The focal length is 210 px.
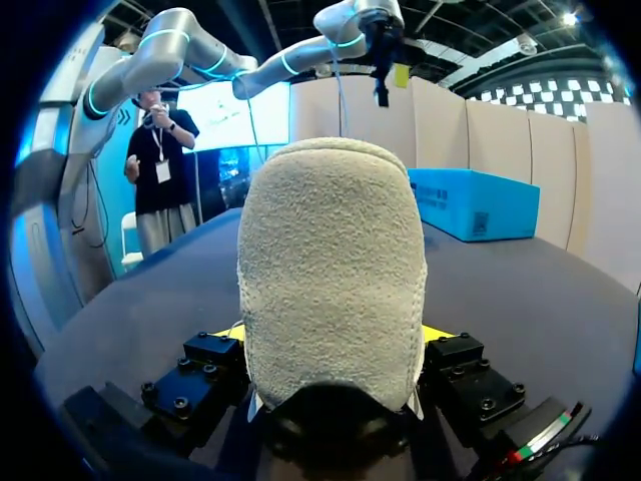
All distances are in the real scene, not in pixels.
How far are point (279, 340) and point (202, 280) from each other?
231mm

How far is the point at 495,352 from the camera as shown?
11.3 cm

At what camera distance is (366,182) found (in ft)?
0.22

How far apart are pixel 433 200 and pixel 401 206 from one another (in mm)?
461

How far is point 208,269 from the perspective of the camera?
268 millimetres

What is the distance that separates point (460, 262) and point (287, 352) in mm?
296

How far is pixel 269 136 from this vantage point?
5.226 feet

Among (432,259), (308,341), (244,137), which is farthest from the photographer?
(244,137)

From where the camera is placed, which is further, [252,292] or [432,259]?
[432,259]

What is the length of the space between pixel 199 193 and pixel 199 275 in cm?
171.3

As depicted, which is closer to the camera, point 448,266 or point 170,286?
point 170,286

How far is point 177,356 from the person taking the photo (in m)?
0.11

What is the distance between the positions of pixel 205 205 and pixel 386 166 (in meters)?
2.08

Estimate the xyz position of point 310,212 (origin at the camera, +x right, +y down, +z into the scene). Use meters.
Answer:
(-0.008, -0.011, 0.068)

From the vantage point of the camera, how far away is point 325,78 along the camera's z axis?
5.064ft

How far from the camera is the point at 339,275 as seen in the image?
2.61 inches

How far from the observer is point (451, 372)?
6.1cm

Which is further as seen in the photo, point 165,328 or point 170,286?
point 170,286

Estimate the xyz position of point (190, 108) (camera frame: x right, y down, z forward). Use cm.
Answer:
(-119.9, -114.8, 116.2)

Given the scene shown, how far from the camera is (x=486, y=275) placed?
23.1 centimetres

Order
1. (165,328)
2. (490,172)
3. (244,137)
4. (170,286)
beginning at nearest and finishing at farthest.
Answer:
(165,328) → (170,286) → (244,137) → (490,172)

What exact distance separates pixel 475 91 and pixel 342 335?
17.323ft

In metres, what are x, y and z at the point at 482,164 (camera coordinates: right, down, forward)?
(1.552, -0.861, 1.701)
